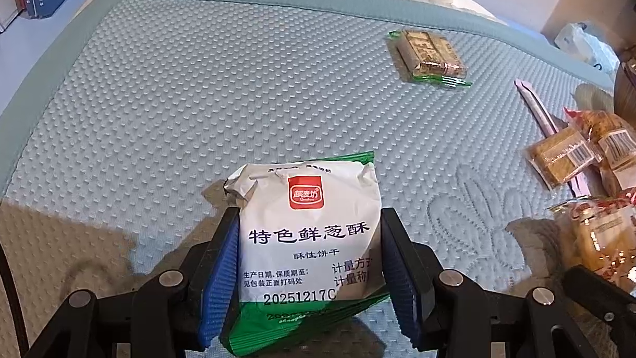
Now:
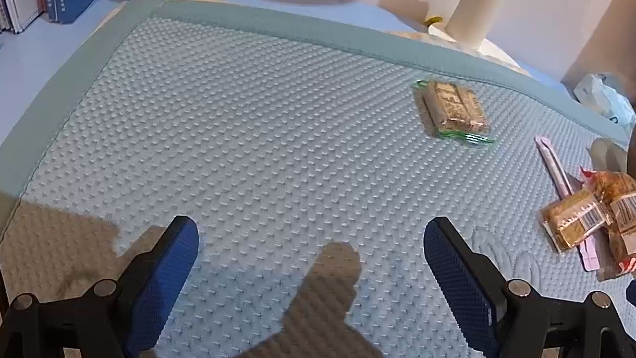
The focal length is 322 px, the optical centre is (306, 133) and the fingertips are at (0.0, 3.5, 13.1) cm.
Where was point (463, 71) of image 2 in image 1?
[436, 22]
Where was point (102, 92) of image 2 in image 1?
[83, 71]
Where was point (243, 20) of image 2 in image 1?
out of view
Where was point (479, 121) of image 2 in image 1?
[454, 64]
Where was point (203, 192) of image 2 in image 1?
[189, 155]
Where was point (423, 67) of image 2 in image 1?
[394, 20]
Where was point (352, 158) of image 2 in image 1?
[327, 105]
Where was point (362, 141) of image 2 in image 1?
[337, 89]
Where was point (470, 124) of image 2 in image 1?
[445, 67]
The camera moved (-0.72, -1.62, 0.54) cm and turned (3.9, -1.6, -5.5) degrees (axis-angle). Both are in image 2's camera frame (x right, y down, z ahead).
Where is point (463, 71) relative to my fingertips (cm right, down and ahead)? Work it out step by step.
In image 1: (436, 22)
Lens distortion: too large to triangulate
Estimated depth ≈ 27.5 cm
Right of the camera ≈ 14.9 cm
Down from the camera ≈ -5.8 cm
Offset = (right, down, depth) - fingertips = (14.9, -5.8, 27.5) - (0.0, 3.5, 13.1) = (14.9, -9.3, 14.4) cm
Between the fingers? no
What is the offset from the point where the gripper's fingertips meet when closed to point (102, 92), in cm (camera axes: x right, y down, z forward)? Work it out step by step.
In image 1: (83, 71)
Lens distortion: too large to triangulate
Estimated depth ≈ 17.1 cm
Right of the camera ≈ -12.7 cm
Down from the camera ≈ -2.6 cm
Offset = (right, down, depth) - fingertips = (-12.7, -2.6, 17.1) - (0.0, 3.5, 13.1) = (-12.7, -6.1, 4.0) cm
Between the fingers? no
